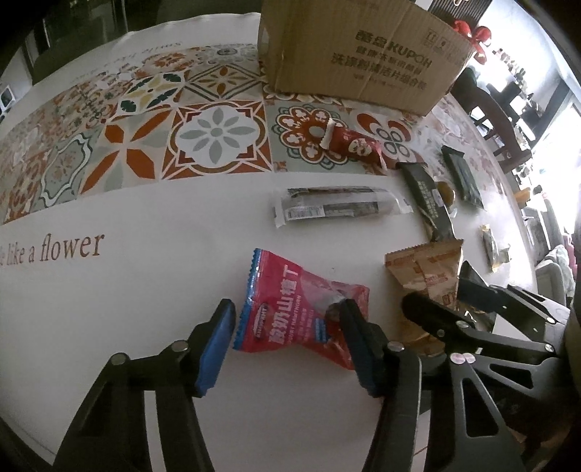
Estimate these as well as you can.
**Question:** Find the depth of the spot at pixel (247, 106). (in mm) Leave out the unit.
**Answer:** 184

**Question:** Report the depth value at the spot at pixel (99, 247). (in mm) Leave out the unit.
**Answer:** 121

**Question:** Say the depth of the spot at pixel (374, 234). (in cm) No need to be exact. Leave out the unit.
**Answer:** 16

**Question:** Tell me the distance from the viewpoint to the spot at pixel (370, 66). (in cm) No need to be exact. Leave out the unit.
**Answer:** 16

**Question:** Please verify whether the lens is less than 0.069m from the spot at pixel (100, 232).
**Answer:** no

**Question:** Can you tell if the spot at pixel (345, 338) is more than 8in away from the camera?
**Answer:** no

